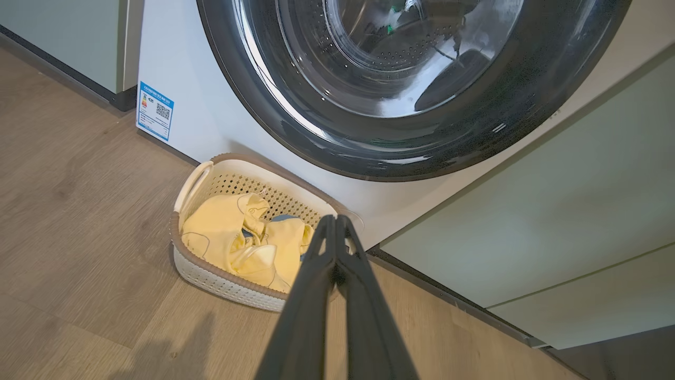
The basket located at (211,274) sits 14.7 inches from the camera.
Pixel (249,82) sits 14.9 inches from the camera.
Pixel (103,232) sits 16.6 inches from the camera.
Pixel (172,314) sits 16.0 inches from the camera.
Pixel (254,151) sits 20.1 inches from the camera.
